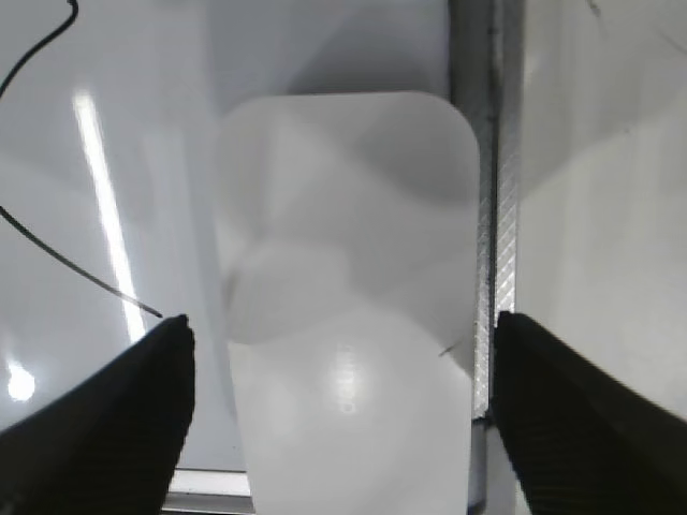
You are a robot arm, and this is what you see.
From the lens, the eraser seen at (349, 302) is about 0.124 metres away.
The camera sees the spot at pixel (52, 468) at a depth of 0.066 metres.
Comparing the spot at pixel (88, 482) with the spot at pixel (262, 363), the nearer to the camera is the spot at pixel (88, 482).
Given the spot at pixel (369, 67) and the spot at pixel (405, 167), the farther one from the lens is the spot at pixel (369, 67).
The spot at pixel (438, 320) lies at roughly 0.123 metres from the camera.
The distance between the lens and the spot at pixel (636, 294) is 0.157 metres.
